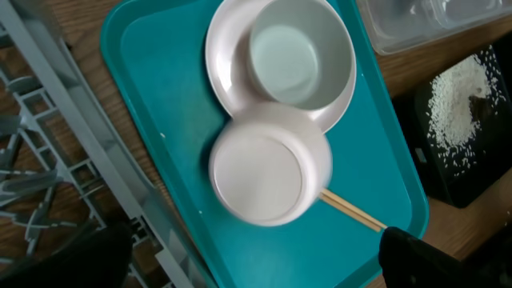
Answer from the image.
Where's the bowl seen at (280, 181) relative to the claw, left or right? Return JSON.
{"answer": "right"}
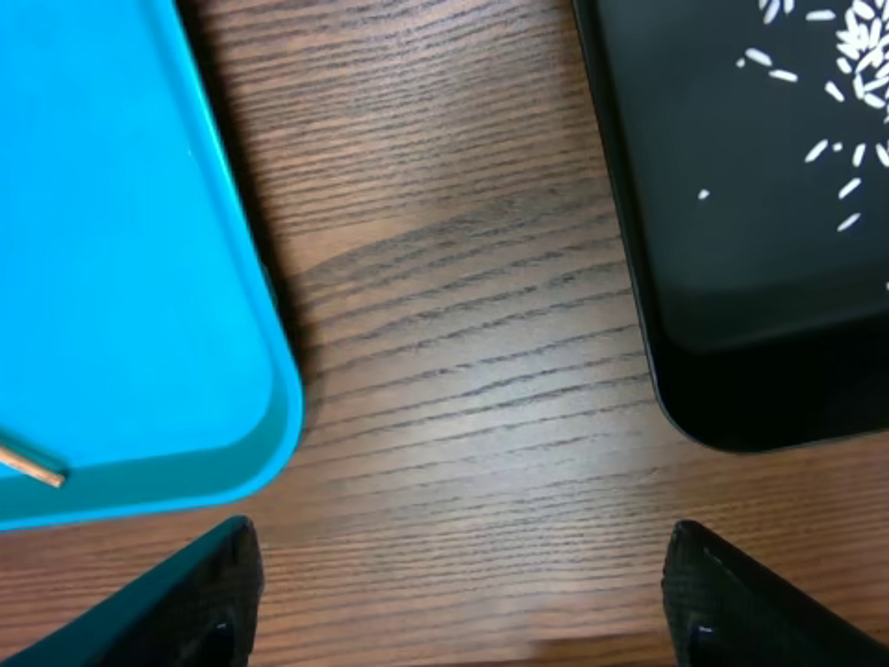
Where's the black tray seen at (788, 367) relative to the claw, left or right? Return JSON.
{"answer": "right"}
